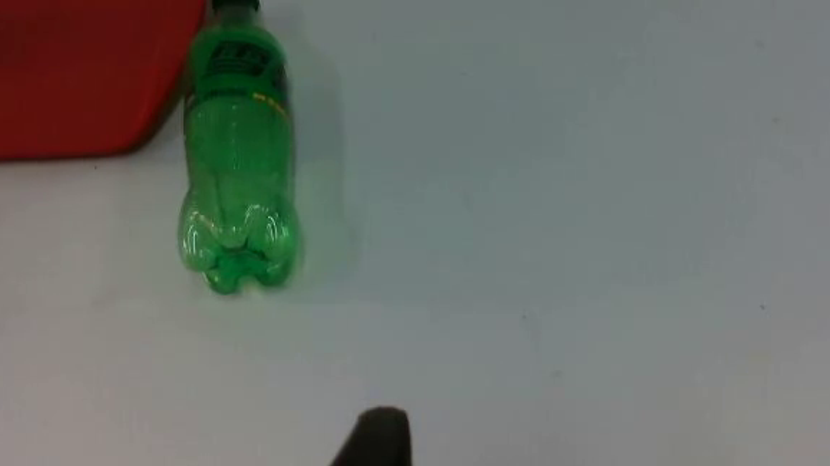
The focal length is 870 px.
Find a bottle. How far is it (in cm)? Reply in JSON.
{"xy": [238, 218], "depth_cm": 44.7}
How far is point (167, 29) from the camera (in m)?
0.609
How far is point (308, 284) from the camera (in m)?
0.478
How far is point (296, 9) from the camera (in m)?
0.634
